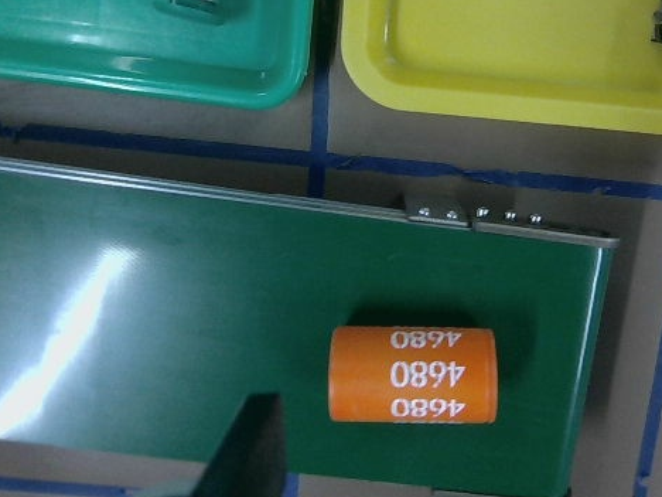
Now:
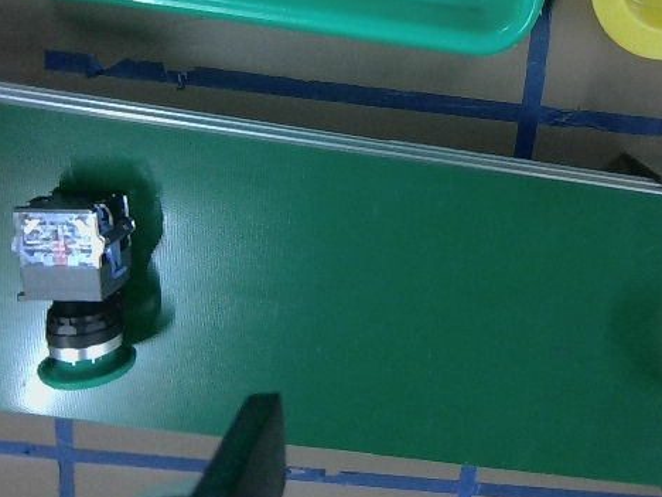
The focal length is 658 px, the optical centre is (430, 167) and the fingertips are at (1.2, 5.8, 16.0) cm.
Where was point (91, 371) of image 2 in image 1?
out of view
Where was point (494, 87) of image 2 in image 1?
[285, 137]
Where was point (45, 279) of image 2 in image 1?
out of view
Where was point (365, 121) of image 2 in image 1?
[172, 166]
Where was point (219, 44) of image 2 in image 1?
[49, 105]
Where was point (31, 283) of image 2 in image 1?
out of view
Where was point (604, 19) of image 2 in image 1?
[356, 77]
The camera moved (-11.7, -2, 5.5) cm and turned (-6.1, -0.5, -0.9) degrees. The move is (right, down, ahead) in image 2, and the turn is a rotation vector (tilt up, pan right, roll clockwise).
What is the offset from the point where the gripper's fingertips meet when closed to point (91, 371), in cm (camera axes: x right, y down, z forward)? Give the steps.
In image 1: out of view, so can't triangulate
Estimated depth ≈ 28.5 cm
Right of the camera = (x − centre x) × depth / focal length = (91 − 430) × 28.5 / 658 = -14.7 cm
Down from the camera = (y − centre y) × depth / focal length = (371 − 167) × 28.5 / 658 = 8.8 cm
From the fingertips = (right, down, depth) − fingertips = (-14.7, 8.8, 28.5) − (1.2, 5.8, 16.0) = (-15.9, 3.0, 12.5) cm
If I closed now, would that point be between the fingertips? no
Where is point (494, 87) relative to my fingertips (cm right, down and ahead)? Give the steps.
In image 1: (285, 137)
Lens distortion: small
Without the rotation = (285, 137) rotated by (6.1, 0.5, 0.9) degrees = (291, 64)
Parallax in x = 291 − 494 = -203 px
Pixels from centre = 291 − 430 = -139 px
Depth = (focal length × move right − pixels from centre × move ahead) / parallax = (658 × (-11.7) − (-139) × 5.5) / (-203) = (-7698.6 − (-764.5)) / (-203) = -6934.1 / (-203) = 34.2 cm
Right of the camera = (x − centre x) × depth / focal length = (494 − 430) × 34.2 / 658 = 3.3 cm
Down from the camera = (y − centre y) × depth / focal length = (87 − 167) × 34.2 / 658 = -4.2 cm
From the fingertips = (right, down, depth) − fingertips = (3.3, -4.2, 34.2) − (1.2, 5.8, 16.0) = (2.1, -10.0, 18.2) cm
If I closed now, would that point be between the fingertips? no
